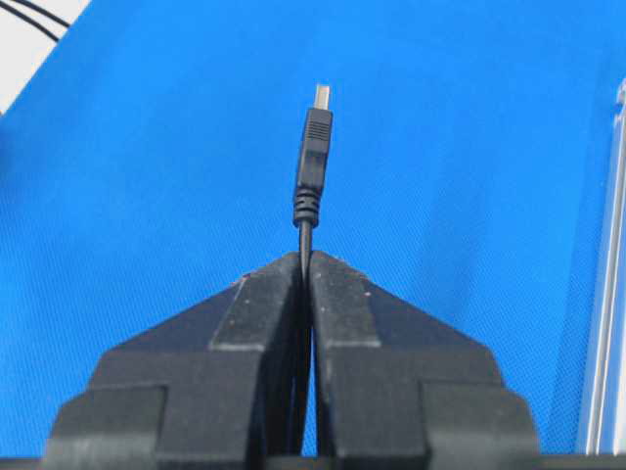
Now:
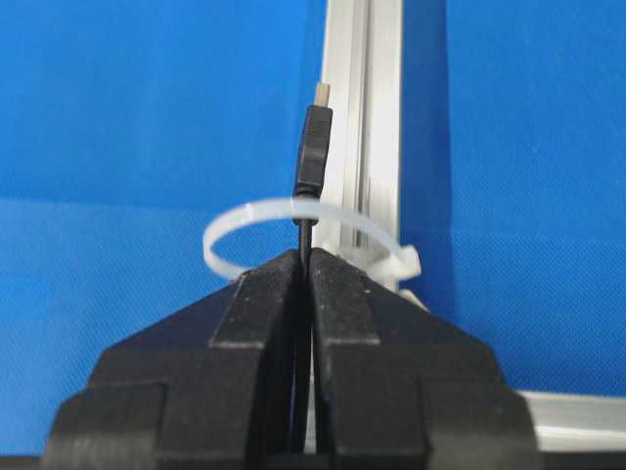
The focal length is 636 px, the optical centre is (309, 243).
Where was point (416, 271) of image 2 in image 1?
out of view
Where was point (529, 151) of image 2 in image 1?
out of view
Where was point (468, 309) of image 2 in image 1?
out of view
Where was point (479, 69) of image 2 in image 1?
out of view
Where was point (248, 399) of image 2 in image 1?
on the gripper
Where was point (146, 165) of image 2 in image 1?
out of view
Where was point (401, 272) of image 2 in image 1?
out of view
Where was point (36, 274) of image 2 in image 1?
out of view
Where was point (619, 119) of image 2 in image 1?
out of view
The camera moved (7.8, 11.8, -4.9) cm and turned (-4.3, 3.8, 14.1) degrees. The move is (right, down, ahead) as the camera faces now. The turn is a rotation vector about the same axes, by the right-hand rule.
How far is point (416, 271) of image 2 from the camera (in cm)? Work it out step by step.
In image 1: out of view, so can't triangulate
Depth by eye ≈ 18.5 cm
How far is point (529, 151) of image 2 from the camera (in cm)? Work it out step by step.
In image 1: out of view, so can't triangulate
Depth by eye ≈ 24.8 cm
